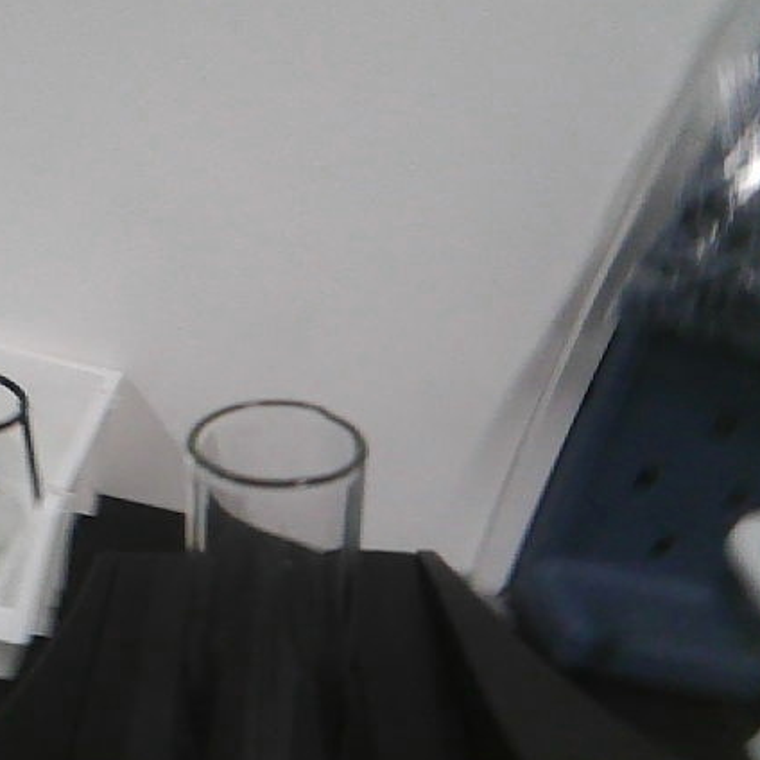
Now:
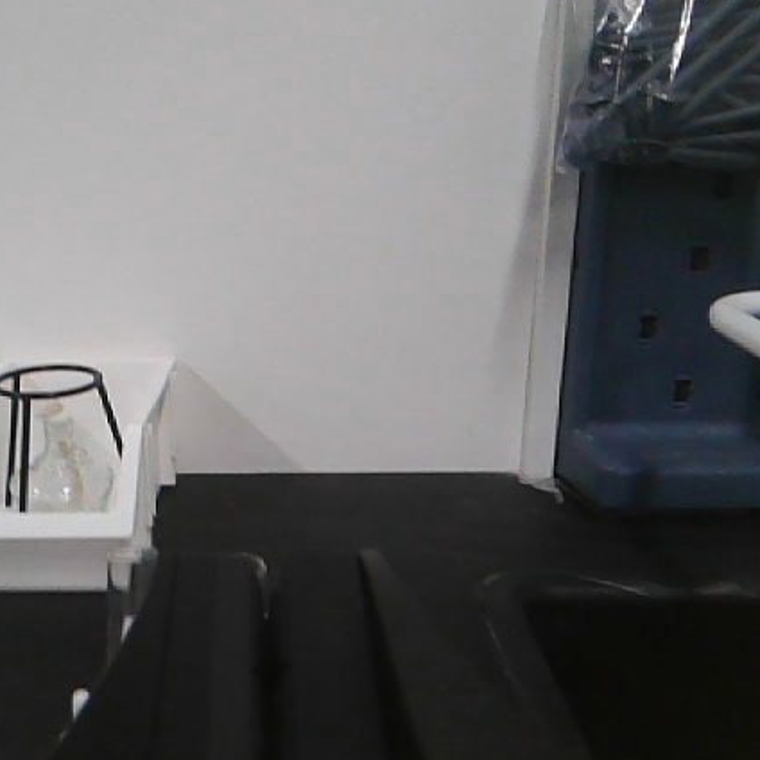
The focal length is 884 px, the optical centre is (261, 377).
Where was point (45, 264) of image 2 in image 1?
out of view
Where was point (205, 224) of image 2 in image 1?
[191, 241]
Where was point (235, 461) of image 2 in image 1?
[163, 494]
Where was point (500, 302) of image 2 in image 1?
[496, 408]
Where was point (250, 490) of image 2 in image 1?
[169, 538]
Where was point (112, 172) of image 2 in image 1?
[96, 154]
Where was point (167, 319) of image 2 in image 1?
[123, 332]
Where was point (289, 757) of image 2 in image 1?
on the gripper
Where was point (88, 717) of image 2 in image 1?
on the gripper
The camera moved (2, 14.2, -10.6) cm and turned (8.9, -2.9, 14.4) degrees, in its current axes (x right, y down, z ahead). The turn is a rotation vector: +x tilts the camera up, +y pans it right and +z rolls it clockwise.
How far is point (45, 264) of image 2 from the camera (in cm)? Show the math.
Match in image 1: out of view, so can't triangulate
Depth by eye ≈ 76.3 cm
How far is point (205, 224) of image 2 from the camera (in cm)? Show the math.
Match in image 1: (191, 241)
Lens distortion: small
With the camera's turn undone = (191, 241) rotated by (-8.9, 2.9, -14.4) degrees = (222, 394)
Parallax in y = 394 - 224 = 170 px
Pixels from centre = 394 - 377 = 17 px
Depth = (focal length * move down - pixels from centre * move ahead) / parallax = (884 * 14.2 - 17 * (-10.6)) / 170 = (12552.8 - (-180.2)) / 170 = 12733 / 170 = 74.9 cm
